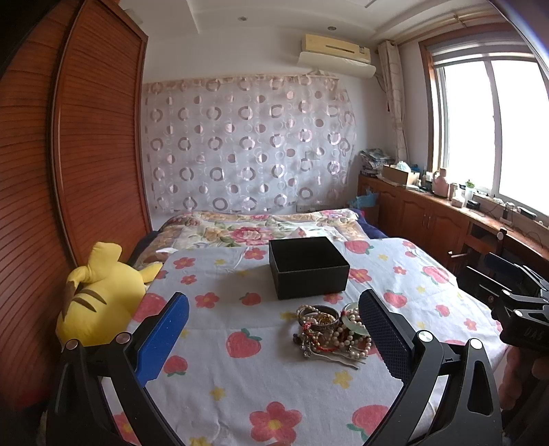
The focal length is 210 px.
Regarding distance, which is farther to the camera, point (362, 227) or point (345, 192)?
point (345, 192)

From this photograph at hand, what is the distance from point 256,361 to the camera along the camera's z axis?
0.772 ft

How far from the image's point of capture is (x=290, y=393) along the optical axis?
19.1cm

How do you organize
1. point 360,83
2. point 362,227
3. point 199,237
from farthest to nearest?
point 360,83
point 362,227
point 199,237

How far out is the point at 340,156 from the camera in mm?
2145

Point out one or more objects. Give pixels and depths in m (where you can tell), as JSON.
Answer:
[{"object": "yellow plush toy", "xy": [100, 298], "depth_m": 0.431}, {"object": "strawberry-print bedsheet", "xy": [240, 377], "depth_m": 0.211}, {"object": "wooden wardrobe", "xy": [69, 154]}, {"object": "floral quilt", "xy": [257, 228], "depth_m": 1.356}]

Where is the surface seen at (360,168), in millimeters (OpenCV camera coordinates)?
(1014, -762, 2246)

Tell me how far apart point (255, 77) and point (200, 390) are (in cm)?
235.1

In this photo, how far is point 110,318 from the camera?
423mm

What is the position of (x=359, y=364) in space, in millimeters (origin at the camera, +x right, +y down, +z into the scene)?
(111, 171, 220)

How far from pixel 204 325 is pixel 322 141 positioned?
2.189 m

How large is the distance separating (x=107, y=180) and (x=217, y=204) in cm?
144.6

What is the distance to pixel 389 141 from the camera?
79.72 inches

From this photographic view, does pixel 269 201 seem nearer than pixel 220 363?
No

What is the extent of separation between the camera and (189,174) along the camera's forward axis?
201.3 centimetres

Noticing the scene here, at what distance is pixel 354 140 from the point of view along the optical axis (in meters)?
2.103

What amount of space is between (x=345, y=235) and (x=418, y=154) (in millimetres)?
1437

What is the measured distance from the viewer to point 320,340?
257 mm
